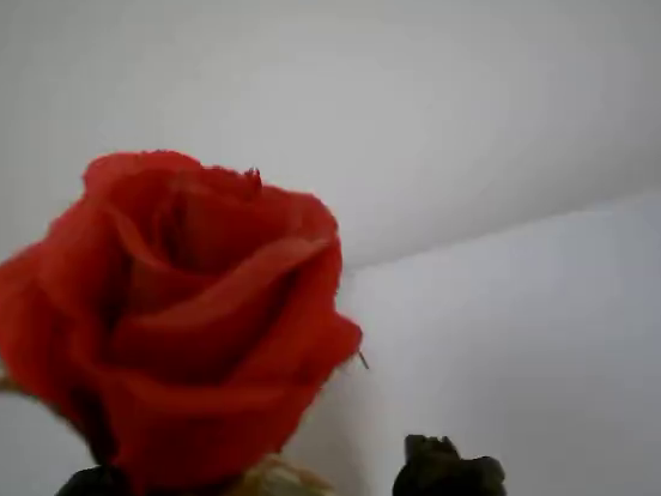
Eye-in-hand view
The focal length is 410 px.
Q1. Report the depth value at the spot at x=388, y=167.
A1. 37.4 cm.

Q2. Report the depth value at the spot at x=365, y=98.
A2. 34.7 cm.

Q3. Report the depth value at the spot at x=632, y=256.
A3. 37.2 cm.

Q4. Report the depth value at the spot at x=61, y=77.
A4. 30.1 cm.

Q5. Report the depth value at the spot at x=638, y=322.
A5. 32.9 cm.

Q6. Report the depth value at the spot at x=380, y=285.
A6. 40.7 cm.

